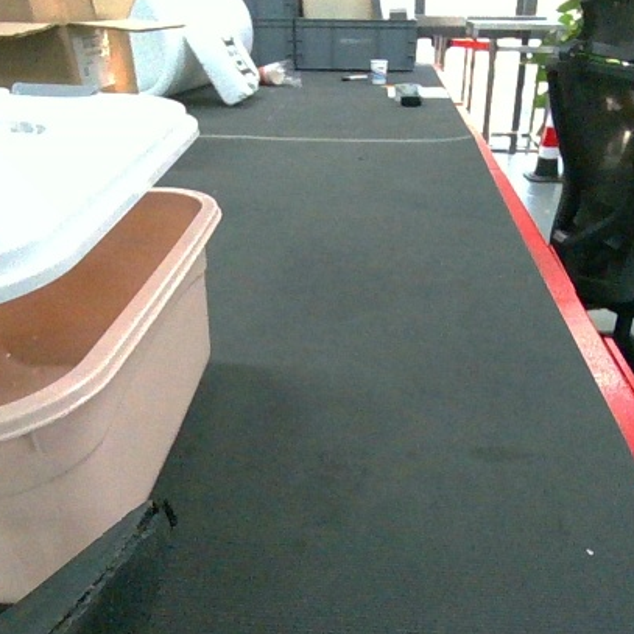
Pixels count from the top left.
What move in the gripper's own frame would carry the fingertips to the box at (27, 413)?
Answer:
Left by 14.2 centimetres, down by 6.4 centimetres, forward by 12.6 centimetres
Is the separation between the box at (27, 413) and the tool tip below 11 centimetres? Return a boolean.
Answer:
False
